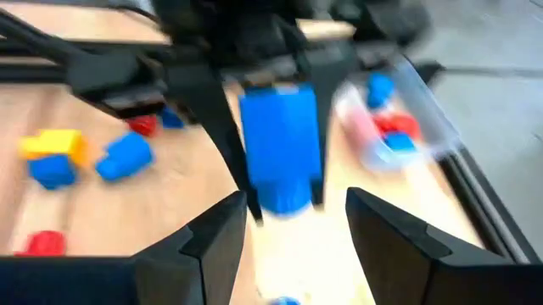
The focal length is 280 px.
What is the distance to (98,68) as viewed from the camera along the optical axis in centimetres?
12.6

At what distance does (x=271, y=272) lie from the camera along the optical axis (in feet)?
0.96

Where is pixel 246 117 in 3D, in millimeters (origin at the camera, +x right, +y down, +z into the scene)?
(-11, -15, 113)

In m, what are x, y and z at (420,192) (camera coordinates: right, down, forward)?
(0.206, 0.055, 0.383)

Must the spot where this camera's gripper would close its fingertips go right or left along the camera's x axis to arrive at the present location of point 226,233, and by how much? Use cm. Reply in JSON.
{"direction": "left", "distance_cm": 2.4}

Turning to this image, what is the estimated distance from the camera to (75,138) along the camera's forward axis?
0.31 metres

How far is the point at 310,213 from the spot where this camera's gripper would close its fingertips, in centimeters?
23.9

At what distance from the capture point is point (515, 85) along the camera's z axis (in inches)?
85.88

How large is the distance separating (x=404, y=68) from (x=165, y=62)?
421 millimetres

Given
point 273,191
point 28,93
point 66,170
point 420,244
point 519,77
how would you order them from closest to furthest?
1. point 420,244
2. point 273,191
3. point 66,170
4. point 28,93
5. point 519,77

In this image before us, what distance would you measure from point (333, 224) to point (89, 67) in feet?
0.96

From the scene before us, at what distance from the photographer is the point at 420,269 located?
6.4 centimetres

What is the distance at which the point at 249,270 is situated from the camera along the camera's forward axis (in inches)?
11.43

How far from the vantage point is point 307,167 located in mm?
118

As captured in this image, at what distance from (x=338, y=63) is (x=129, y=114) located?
12.8cm

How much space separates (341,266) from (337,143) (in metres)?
0.17

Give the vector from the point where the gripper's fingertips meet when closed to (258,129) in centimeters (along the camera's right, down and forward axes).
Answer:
(-1.7, -2.9, 0.4)

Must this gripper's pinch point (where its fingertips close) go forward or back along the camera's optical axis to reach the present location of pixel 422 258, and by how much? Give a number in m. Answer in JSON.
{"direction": "back", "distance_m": 0.046}

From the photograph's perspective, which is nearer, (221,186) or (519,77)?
(221,186)

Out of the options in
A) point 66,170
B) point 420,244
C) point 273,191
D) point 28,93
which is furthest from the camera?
point 28,93

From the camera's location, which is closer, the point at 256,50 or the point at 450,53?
the point at 256,50

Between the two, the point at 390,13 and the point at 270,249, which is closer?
the point at 390,13

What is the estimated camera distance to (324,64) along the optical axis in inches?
5.36

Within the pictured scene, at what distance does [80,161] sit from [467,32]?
126.50 inches

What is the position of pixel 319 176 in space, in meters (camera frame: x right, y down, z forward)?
(0.020, 0.010, 0.121)

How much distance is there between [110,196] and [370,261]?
30.7cm

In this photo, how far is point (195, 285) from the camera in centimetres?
5.7
